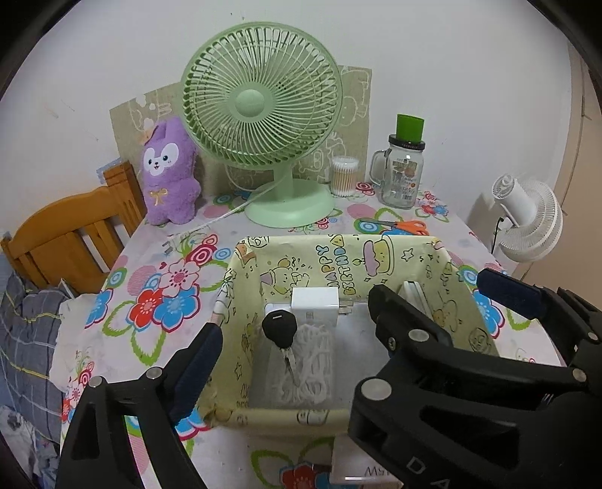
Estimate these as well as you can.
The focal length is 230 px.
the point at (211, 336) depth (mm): 96
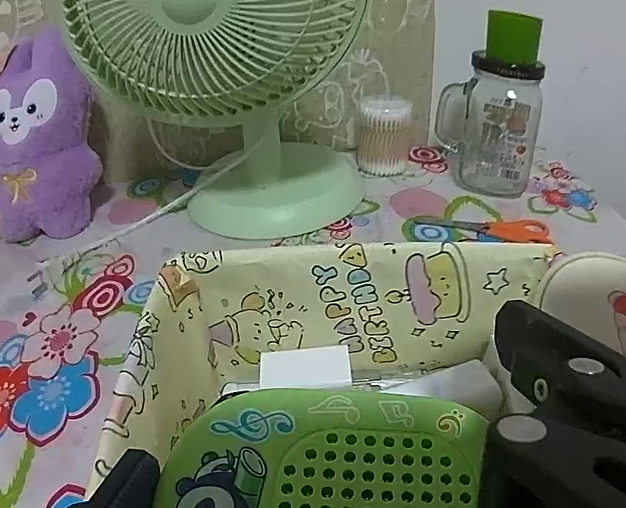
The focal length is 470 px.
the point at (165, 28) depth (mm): 262
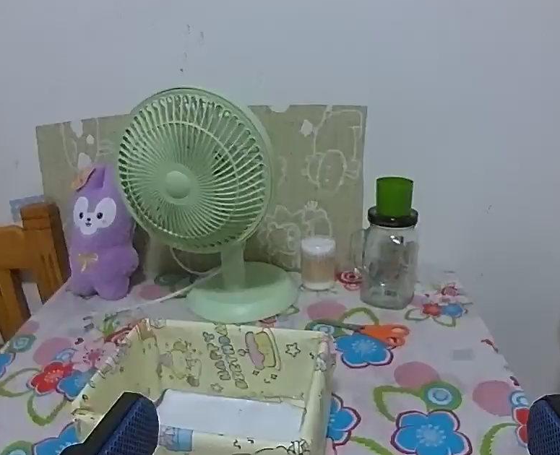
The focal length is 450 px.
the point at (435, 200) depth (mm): 726
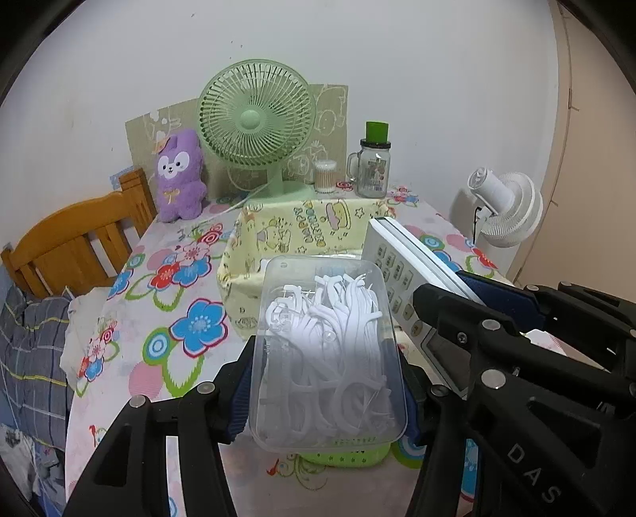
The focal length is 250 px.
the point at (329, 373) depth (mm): 89
